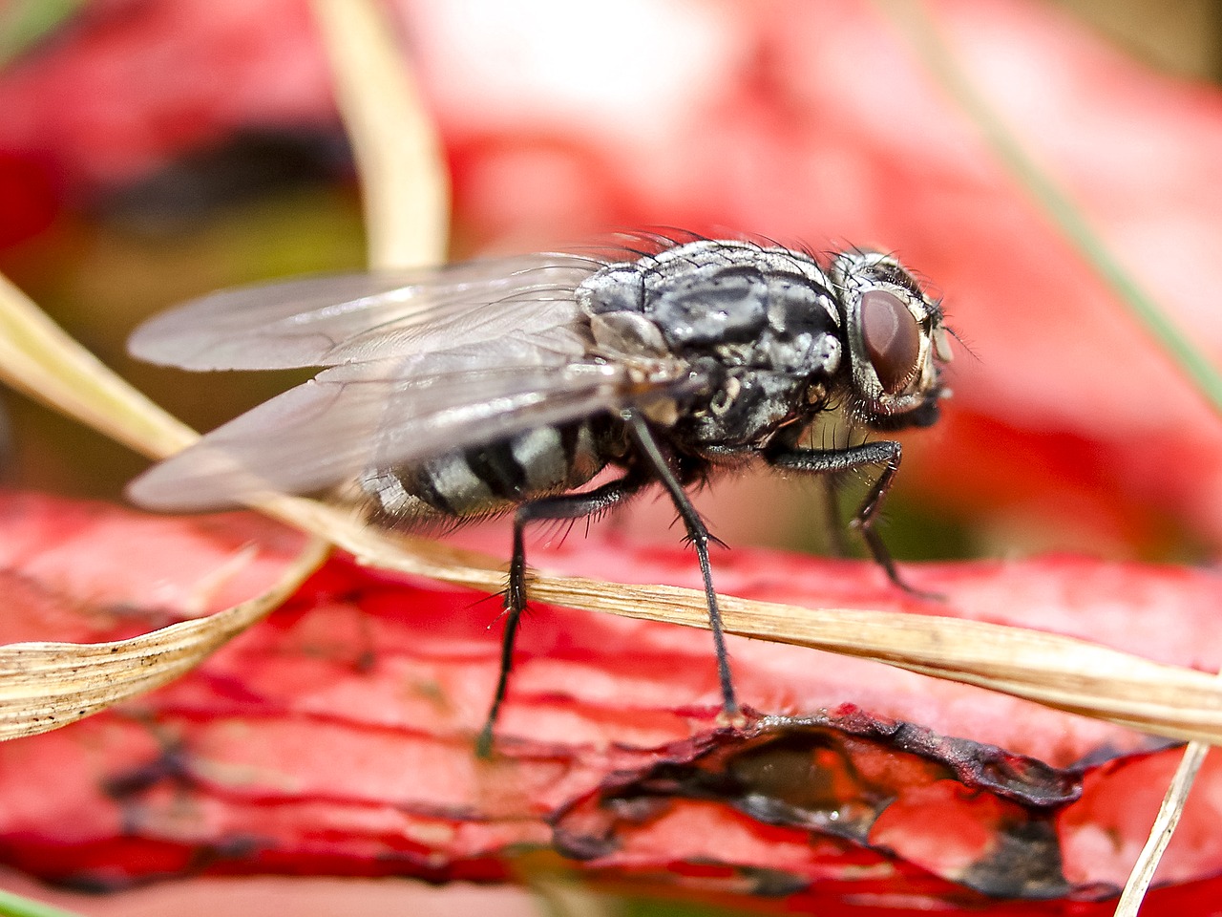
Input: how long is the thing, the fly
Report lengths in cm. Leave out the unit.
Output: 1.1
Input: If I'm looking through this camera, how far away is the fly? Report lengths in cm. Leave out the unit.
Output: 2.4
